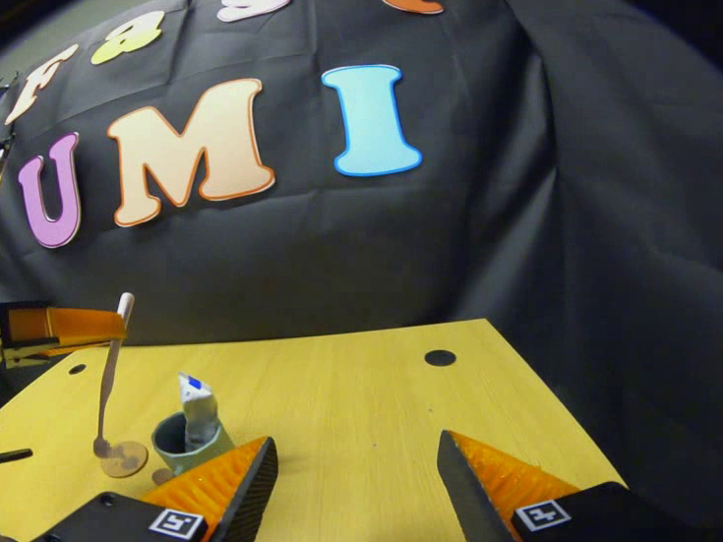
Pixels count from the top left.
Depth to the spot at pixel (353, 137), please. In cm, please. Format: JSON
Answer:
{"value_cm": 57.4}
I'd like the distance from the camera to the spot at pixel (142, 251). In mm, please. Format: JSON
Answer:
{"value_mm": 581}
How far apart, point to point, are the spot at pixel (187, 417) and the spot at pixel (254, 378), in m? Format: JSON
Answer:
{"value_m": 0.275}
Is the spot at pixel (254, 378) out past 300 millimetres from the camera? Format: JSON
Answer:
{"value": true}
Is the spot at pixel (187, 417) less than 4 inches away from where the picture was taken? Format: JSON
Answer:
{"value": false}
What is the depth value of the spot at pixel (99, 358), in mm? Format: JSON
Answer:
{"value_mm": 572}
